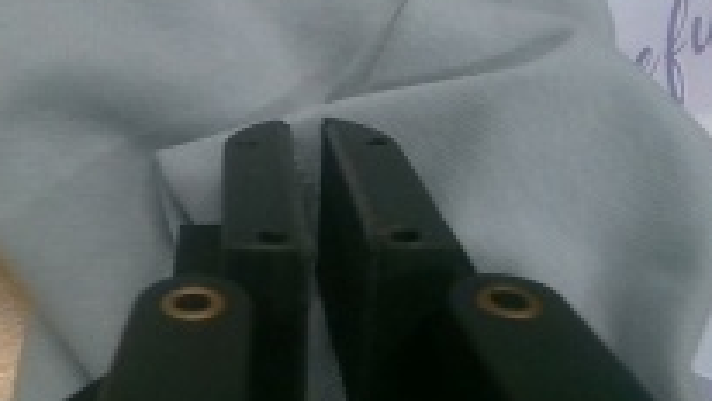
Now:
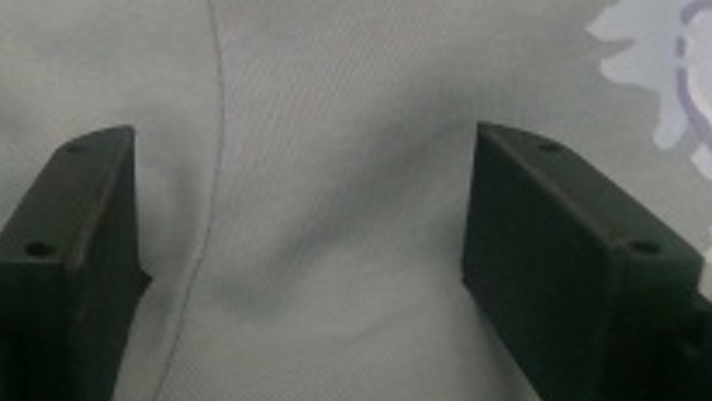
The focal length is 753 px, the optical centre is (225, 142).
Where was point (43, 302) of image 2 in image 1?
on the gripper
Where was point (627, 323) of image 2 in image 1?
on the gripper
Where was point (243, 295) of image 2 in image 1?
out of view
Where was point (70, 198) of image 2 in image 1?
on the gripper
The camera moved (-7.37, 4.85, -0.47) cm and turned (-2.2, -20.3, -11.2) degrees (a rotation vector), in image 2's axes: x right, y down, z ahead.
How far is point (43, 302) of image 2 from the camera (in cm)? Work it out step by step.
Match in image 1: it moves with the camera, so can't triangulate
Depth by eye ≈ 7.2 cm
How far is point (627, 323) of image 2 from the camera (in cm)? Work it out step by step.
Match in image 1: it moves with the camera, so can't triangulate
Depth by eye ≈ 7.1 cm
